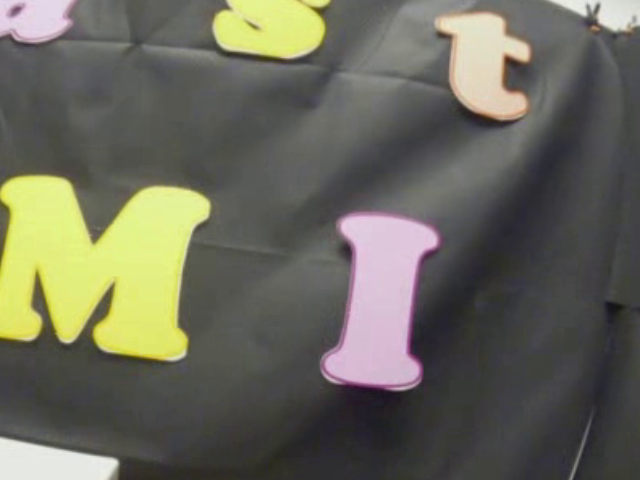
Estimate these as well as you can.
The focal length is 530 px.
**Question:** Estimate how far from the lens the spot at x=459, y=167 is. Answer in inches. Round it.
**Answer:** 34 inches.

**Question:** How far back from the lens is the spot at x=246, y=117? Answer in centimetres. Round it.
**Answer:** 86 centimetres.

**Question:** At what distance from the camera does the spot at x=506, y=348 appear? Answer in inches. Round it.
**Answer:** 32 inches.

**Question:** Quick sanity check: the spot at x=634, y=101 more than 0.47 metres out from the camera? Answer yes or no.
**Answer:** Yes.

